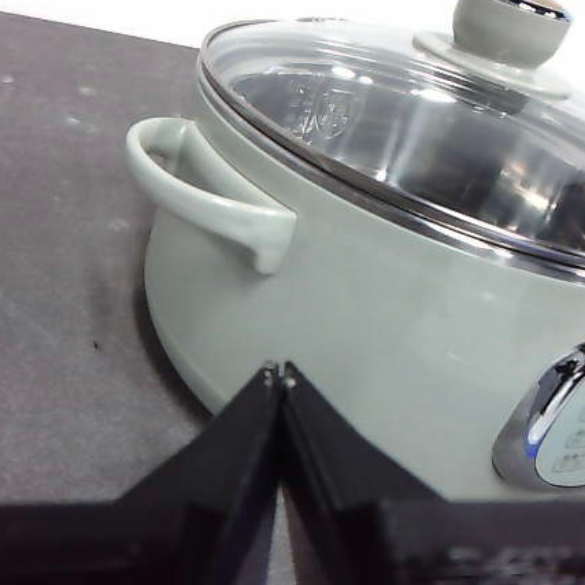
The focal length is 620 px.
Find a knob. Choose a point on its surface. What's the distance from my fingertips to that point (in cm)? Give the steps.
Where the fingertips would meet: at (278, 382), depth ≈ 13.3 cm
Knob: at (507, 23), depth ≈ 24.3 cm
Ahead = object depth - fingertip depth = 24.3 - 13.3 = 11.0 cm
Right of the fingertips ≈ 8.9 cm
Down from the fingertips ≈ -11.7 cm
Total distance = √(ahead² + right² + down²) = √(11.0² + 8.9² + (-11.7)²) = 18.4 cm
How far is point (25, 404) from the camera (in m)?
0.261
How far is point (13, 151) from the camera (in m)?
0.430
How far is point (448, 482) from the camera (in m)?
0.226
